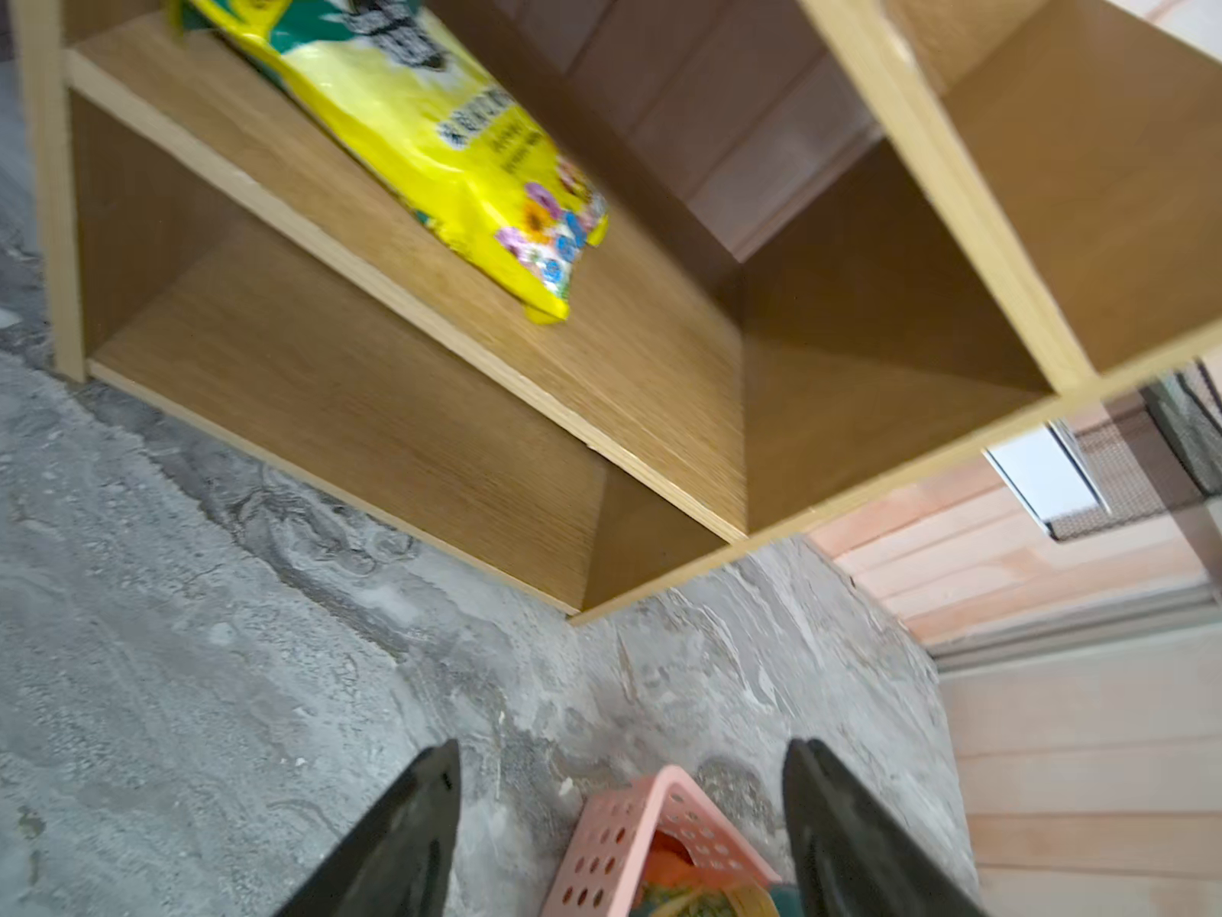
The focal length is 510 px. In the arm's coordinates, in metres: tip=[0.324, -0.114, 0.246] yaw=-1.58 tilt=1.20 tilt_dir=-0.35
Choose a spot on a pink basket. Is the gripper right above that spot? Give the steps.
Pink basket: at (597, 880)
Spot straight below the gripper: (303, 813)
Gap right in the image ≈ 0.136 m
Gap up in the image ≈ -0.027 m
Image right, in the arm's axes = (cos(yaw), sin(yaw)) = (cos(-1.58), sin(-1.58)) = (-0.009, -1.000)
Image up, in the arm's axes = (-sin(yaw), cos(yaw)) = (1.000, -0.009)
Move = gap right × image right + gap up × image up = 0.136 × (-0.009, -1.000) + (-0.027) × (1.000, -0.009) = (-0.028, -0.136) m
New position = tip + move = (0.324, -0.114) + (-0.028, -0.136) = (0.296, -0.250) m
Distance to move = √((-0.028)² + (-0.136)²) = 0.139 m
Lined up (within 0.02 m)? 0.139 ≥ 0.02, so no
